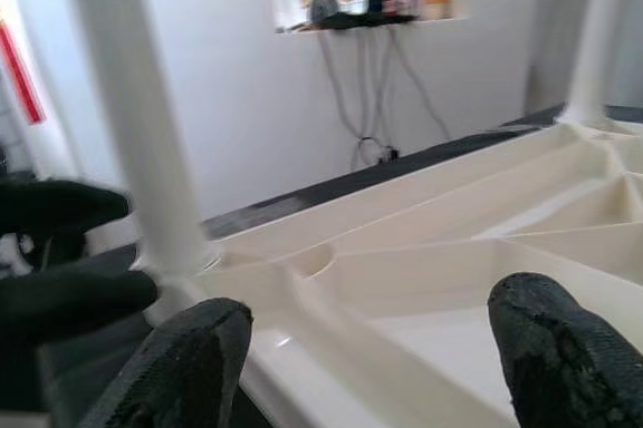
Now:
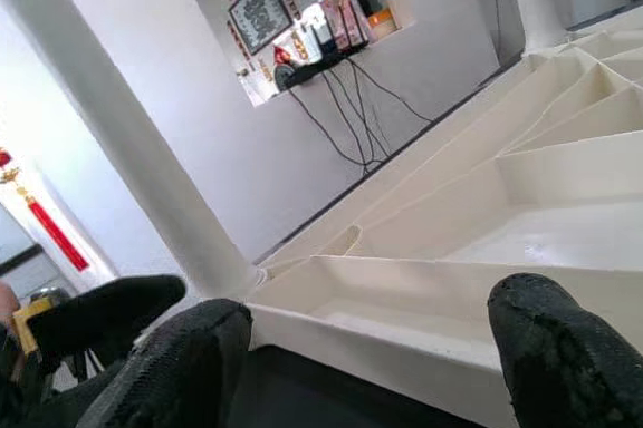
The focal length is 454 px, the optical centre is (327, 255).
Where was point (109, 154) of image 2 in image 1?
[95, 66]
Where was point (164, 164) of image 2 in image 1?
[155, 103]
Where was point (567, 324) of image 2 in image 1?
on the gripper
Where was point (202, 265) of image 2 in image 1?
[156, 227]
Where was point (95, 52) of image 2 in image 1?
out of view
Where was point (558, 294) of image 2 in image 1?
on the gripper
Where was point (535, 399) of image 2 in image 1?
on the gripper
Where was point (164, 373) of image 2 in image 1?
on the gripper
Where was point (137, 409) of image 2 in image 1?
on the gripper
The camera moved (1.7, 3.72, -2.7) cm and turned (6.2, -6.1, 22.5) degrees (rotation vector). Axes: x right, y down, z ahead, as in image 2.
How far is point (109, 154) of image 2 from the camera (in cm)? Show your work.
In image 1: (95, 66)
Lens distortion: small
Without the rotation = (95, 66) rotated by (-6.2, 6.1, -22.5) degrees = (117, 213)
Disparity in y = 213 − 154 = 59 px
Pixels from centre = 213 − 255 = -42 px
Depth = (focal length × move down − pixels from centre × move ahead) / disparity = (454 × 3.72 − (-42) × (-2.7)) / 59 = (1688.88 − 113.4) / 59 = 1575.48 / 59 = 26.7 cm
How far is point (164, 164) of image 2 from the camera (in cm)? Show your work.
In image 1: (155, 103)
Lens distortion: small
Without the rotation = (155, 103) rotated by (-6.2, 6.1, -22.5) degrees = (178, 222)
Disparity in y = 222 − 164 = 58 px
Pixels from centre = 222 − 255 = -33 px
Depth = (focal length × move down − pixels from centre × move ahead) / disparity = (454 × 3.72 − (-33) × (-2.7)) / 58 = (1688.88 − 89.1) / 58 = 1599.78 / 58 = 27.6 cm
